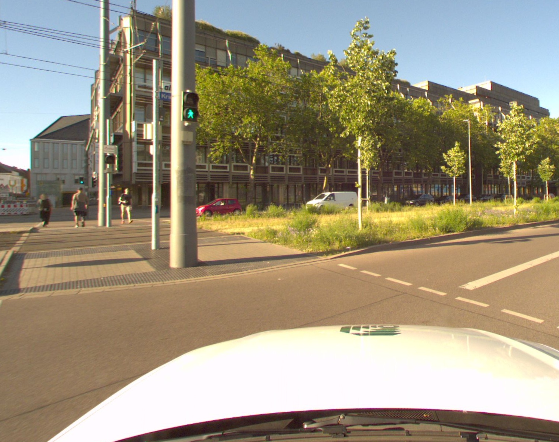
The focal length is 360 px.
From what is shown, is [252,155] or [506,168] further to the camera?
[252,155]

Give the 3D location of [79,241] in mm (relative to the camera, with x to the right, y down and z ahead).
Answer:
(-5390, 495, 11976)

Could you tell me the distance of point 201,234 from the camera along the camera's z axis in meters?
12.8

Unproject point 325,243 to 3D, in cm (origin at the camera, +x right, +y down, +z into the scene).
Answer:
(121, 56, 912)

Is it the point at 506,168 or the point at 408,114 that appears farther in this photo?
the point at 408,114

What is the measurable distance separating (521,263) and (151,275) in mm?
7008

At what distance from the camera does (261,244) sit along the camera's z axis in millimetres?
9831

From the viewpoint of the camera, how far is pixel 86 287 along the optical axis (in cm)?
623

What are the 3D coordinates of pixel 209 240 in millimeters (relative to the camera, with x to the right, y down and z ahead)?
(-1761, 486, 10750)

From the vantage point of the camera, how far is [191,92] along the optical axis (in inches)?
287

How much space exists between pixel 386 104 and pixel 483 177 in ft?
200

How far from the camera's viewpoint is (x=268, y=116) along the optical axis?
40871mm

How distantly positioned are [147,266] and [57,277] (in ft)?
4.18

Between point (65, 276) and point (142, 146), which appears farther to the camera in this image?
point (142, 146)

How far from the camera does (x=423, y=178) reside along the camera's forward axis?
61.4 metres

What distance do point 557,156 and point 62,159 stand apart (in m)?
100.0

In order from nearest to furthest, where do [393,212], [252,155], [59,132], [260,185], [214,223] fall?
[214,223]
[393,212]
[252,155]
[260,185]
[59,132]

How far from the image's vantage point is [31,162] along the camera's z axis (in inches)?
3314

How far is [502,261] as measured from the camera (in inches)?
273

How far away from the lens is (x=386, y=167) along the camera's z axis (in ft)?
199

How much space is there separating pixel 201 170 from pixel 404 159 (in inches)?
1182

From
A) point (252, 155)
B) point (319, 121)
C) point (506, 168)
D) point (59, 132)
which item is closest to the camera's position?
point (506, 168)

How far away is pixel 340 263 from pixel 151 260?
384 cm
